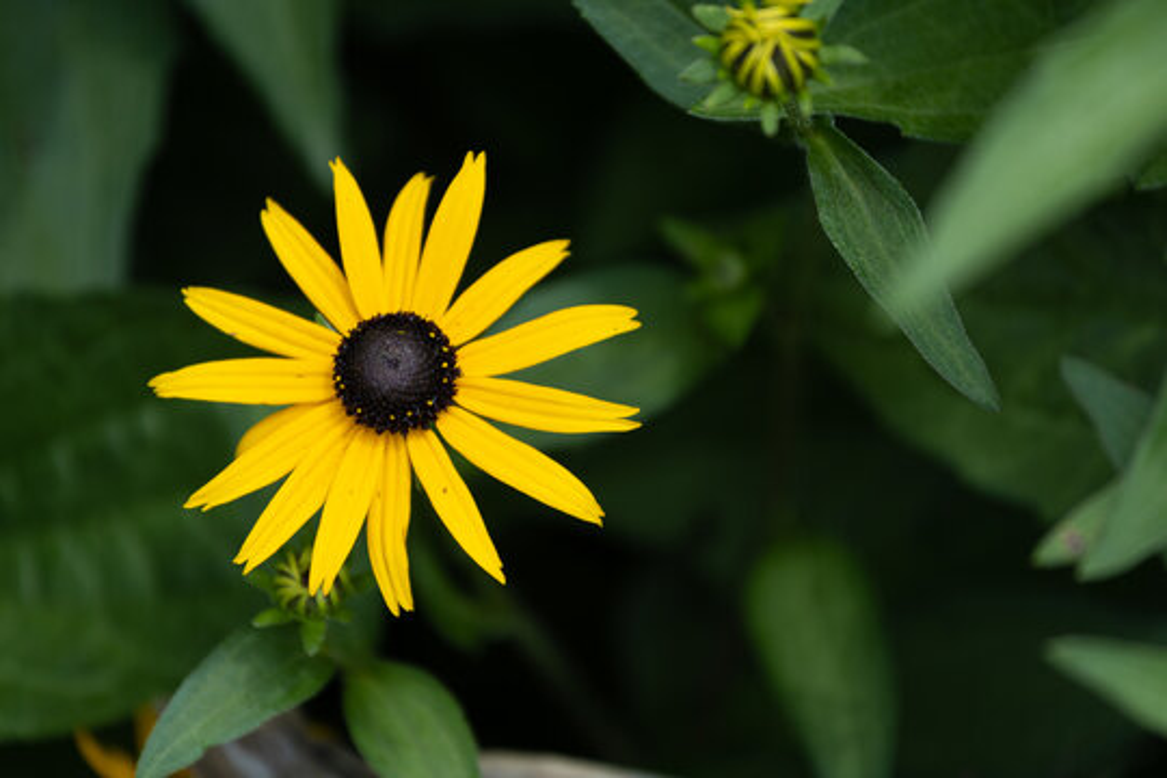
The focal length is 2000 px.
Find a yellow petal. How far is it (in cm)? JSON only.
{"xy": [251, 381], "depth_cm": 25.3}
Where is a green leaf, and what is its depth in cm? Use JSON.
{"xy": [884, 251], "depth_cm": 25.0}
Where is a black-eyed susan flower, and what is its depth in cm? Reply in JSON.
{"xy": [394, 383], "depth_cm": 25.5}
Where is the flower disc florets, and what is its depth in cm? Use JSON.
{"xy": [396, 372], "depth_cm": 25.6}
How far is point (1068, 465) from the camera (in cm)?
31.3
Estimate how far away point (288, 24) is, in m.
0.34
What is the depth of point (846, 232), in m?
0.25
